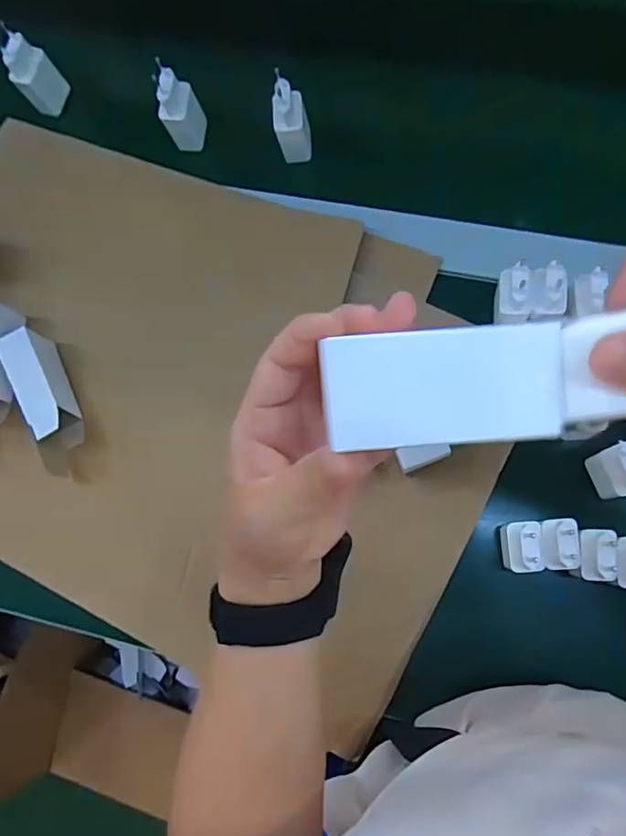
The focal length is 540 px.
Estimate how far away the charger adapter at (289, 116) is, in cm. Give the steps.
Endpoints: (276, 68), (298, 164)
True size ≈ 9.3 cm
Size in pixels = √((298 - 276)² + (164 - 68)²) = 98 px
Distance = focal length · true size / size in pixels = 540 · 9.3 / 98 = 51.2 cm
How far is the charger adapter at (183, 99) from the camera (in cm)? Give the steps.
Endpoints: (155, 59), (201, 151)
True size ≈ 10.0 cm
Size in pixels = √((201 - 155)² + (151 - 59)²) = 103 px
Distance = focal length · true size / size in pixels = 540 · 10.0 / 103 = 52.4 cm
